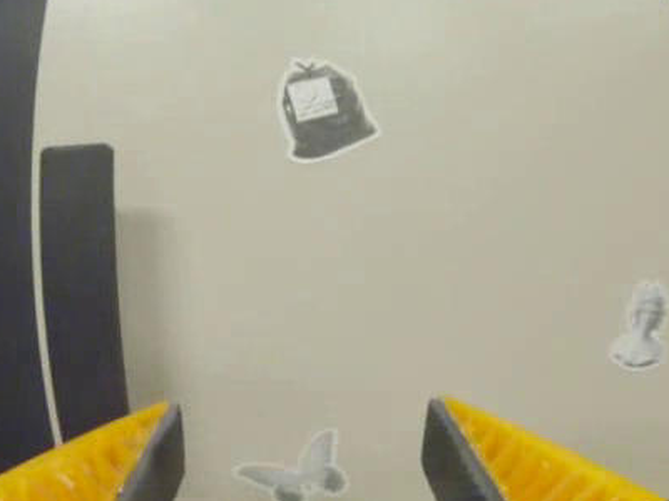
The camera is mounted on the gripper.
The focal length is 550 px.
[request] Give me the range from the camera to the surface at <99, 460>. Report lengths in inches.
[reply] 4.4
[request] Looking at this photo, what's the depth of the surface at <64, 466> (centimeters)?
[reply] 10.1
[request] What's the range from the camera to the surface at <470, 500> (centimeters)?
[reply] 10.9
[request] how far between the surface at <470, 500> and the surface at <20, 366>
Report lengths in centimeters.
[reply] 92.9
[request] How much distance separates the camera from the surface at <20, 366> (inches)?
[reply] 32.1
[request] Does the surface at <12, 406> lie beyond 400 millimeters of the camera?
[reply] Yep.
